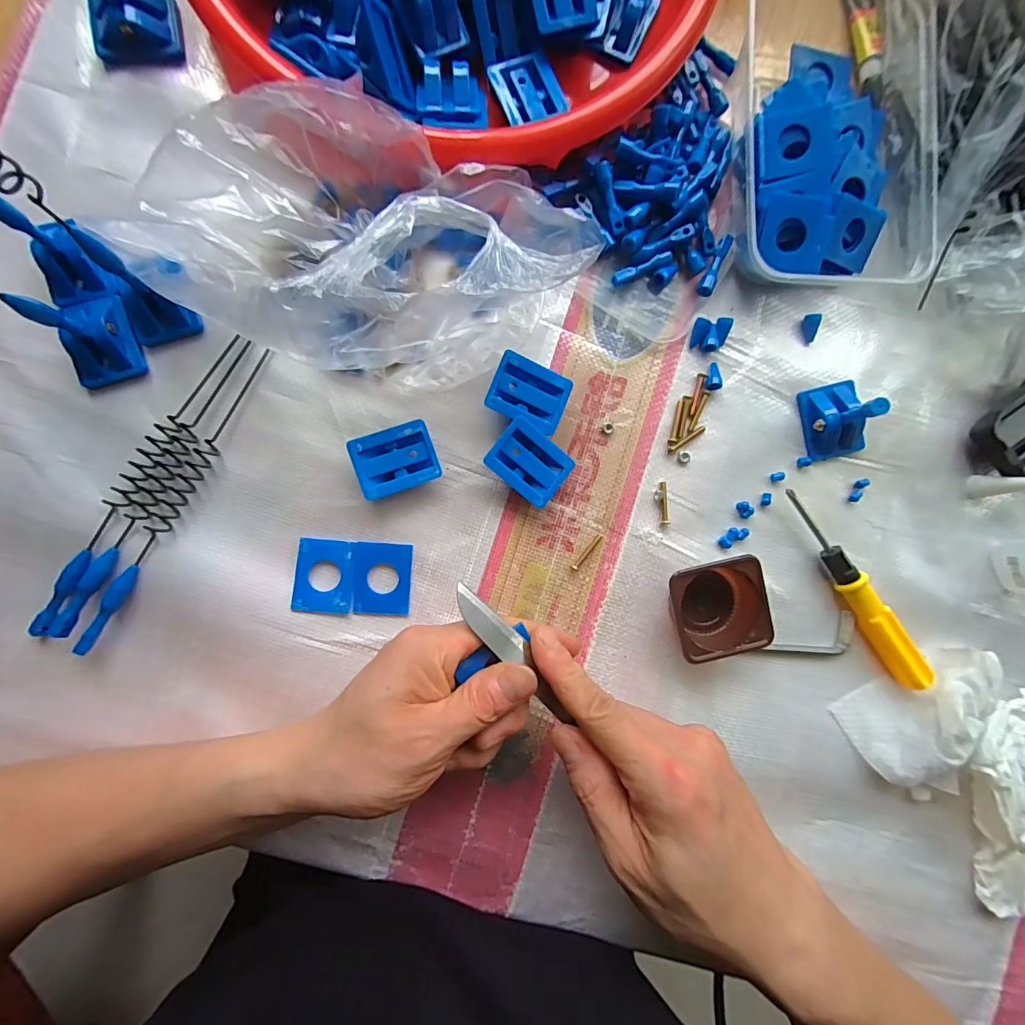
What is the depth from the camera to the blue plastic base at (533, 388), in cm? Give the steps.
Edges: (493, 376), (565, 408)
Real span across the line of sight ≈ 4.5 cm
Apparent span = √((565 − 493)² + (408 − 376)²) = 79 px
Focal length ≈ 460 px
Depth = focal length × real span / apparent span = 460 × 4.5 / 79 = 26.2 cm
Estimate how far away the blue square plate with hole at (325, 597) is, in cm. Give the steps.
Edges: (321, 539), (321, 614)
Real span across the line of sight ≈ 4.3 cm
Apparent span = 614 − 539 = 75 px
Depth = focal length × real span / apparent span = 460 × 4.3 / 75 = 26.4 cm
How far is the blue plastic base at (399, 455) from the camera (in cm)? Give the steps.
Edges: (355, 475), (434, 447)
Real span across the line of sight ≈ 4.7 cm
Apparent span = √((434 − 355)² + (475 − 447)²) = 84 px
Depth = focal length × real span / apparent span = 460 × 4.7 / 84 = 25.7 cm
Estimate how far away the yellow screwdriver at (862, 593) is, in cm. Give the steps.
Edges: (786, 490), (924, 690)
Real span across the line of sight ≈ 14.9 cm
Apparent span = √((924 − 786)² + (690 − 490)²) = 243 px
Depth = focal length × real span / apparent span = 460 × 14.9 / 243 = 28.2 cm
